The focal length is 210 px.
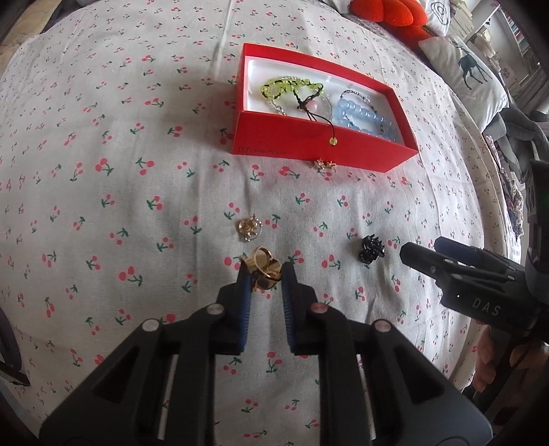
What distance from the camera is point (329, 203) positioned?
0.177 metres

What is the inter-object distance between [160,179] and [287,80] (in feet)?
0.457

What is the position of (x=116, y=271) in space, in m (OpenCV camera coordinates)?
(-0.103, 0.039, 0.117)

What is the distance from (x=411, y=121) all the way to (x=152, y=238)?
402mm

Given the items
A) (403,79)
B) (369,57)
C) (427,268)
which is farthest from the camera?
(403,79)

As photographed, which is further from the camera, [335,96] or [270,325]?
[335,96]

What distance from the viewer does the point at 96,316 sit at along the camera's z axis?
0.102 metres

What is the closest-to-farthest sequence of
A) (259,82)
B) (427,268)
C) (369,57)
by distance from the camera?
(427,268) → (259,82) → (369,57)

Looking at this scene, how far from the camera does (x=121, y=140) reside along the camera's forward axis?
0.137 m

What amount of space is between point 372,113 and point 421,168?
13.6cm

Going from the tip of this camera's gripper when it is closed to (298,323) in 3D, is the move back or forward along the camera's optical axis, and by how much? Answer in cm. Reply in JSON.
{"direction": "back", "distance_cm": 5.9}

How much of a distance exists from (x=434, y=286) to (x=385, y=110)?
214mm

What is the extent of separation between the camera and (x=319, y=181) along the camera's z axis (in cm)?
18.2

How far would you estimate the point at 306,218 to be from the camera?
0.168 metres

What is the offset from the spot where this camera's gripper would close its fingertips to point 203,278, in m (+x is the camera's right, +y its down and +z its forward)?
(-0.041, 0.007, 0.003)

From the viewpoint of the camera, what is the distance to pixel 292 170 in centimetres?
18.0

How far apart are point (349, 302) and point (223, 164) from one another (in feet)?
0.505

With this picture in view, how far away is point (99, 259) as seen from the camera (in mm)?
114

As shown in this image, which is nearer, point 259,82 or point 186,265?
point 186,265

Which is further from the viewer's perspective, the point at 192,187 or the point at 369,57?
the point at 369,57

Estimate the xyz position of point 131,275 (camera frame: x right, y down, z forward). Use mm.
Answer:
(-92, 41, 120)

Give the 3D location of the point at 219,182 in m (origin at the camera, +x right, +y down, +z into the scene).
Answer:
(-0.035, -0.026, 0.158)

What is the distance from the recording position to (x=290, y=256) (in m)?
0.157

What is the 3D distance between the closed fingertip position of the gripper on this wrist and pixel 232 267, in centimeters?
2.6

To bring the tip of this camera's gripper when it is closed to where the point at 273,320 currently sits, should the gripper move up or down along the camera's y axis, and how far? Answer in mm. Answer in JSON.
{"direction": "down", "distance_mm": 40}

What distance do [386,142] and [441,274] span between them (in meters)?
0.117

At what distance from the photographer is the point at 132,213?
5.05 inches
